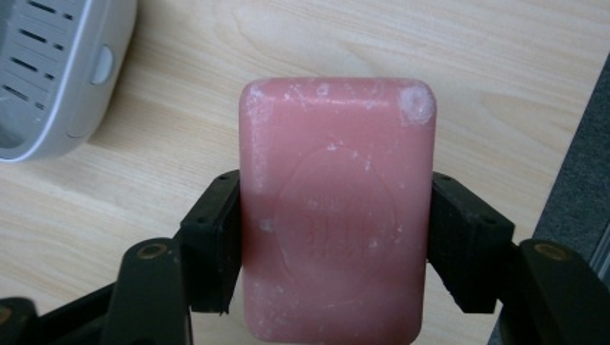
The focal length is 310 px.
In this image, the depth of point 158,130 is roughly 198mm.
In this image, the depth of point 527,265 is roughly 62mm.
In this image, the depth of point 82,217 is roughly 208mm.
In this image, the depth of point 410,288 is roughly 79mm.
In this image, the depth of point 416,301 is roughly 80mm.
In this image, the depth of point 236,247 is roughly 80mm.
